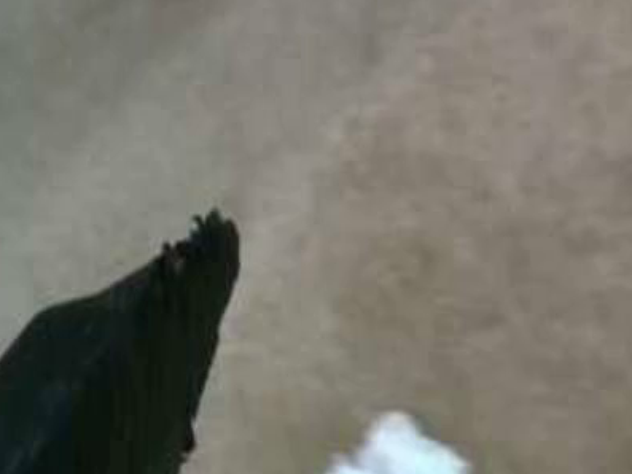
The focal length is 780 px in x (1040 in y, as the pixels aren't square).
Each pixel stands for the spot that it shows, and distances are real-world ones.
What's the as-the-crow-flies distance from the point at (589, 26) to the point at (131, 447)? approx 26.9 cm
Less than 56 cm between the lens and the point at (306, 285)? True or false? true
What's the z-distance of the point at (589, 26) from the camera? 31.4 cm.
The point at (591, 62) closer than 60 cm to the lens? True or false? true
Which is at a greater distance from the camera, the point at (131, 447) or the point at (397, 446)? The point at (397, 446) is farther.
